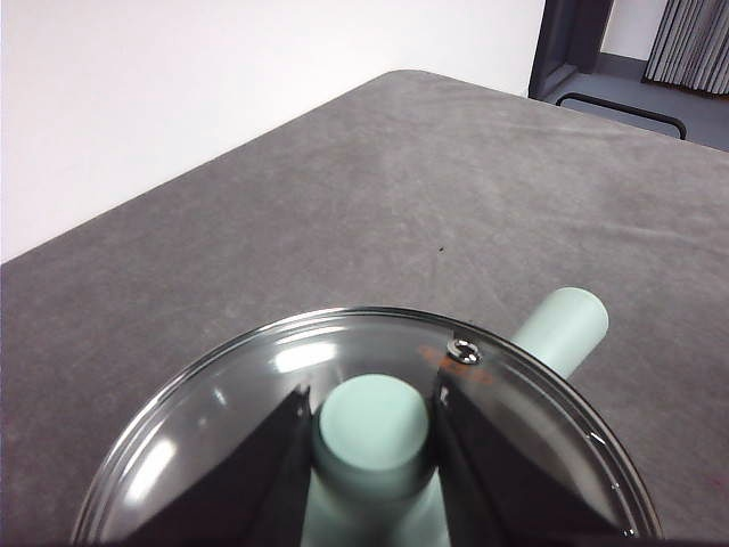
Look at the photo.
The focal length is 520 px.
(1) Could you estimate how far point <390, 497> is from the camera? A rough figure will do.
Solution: 11 centimeters
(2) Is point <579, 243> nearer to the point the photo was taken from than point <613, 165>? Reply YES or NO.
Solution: YES
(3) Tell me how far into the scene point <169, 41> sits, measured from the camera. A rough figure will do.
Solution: 49 centimeters
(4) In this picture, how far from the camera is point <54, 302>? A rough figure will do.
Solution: 41 centimeters
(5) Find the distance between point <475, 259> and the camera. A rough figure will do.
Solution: 46 centimeters
